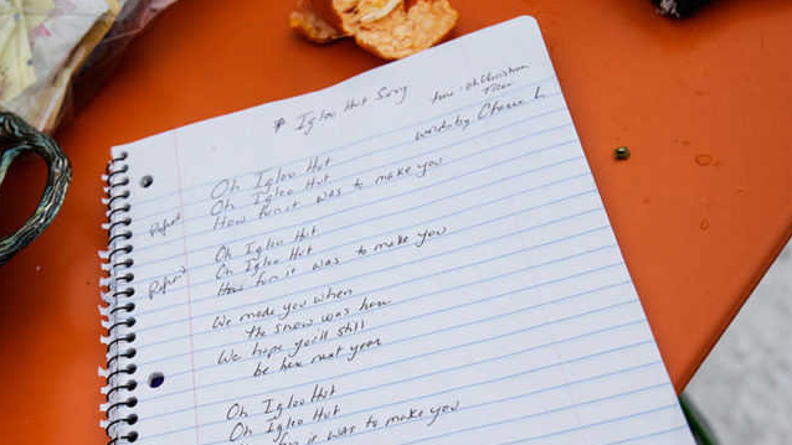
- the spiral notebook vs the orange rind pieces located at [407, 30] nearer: the spiral notebook
